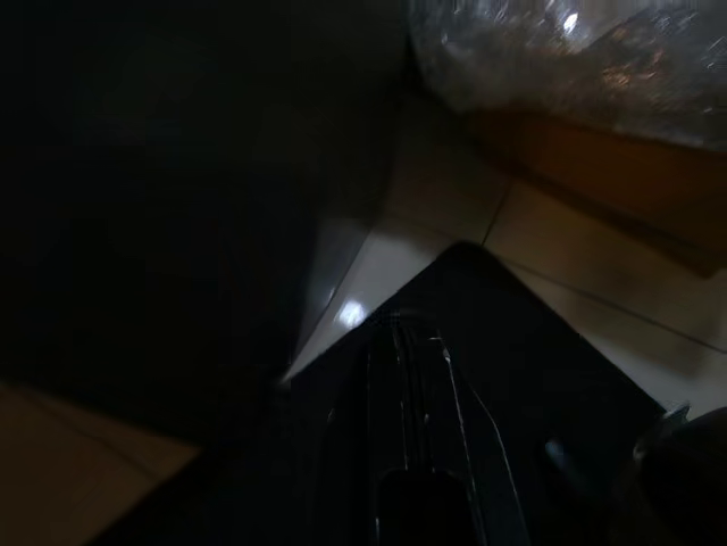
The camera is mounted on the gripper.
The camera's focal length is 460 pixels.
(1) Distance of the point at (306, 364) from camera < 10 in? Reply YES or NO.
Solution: NO
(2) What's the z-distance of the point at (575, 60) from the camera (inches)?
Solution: That's 18.5 in.
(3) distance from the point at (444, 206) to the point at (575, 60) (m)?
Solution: My estimate is 0.355 m.
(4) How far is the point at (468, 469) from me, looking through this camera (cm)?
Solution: The camera is 6.4 cm from the point at (468, 469).
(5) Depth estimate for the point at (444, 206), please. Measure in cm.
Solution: The depth is 80.0 cm.
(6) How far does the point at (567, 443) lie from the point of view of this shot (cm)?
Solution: I'd say 62.3 cm.
